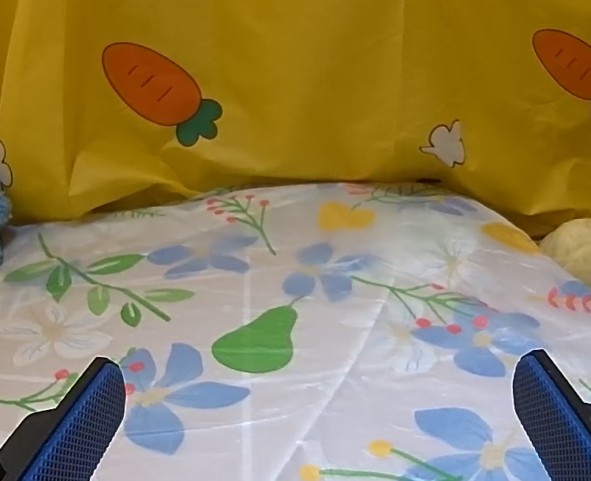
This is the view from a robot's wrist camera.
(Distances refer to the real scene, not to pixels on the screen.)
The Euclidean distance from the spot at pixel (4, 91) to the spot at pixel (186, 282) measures 288 mm.
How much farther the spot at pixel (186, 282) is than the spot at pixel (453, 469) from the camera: 190 mm.
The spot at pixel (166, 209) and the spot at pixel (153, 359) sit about 249 mm from each other.
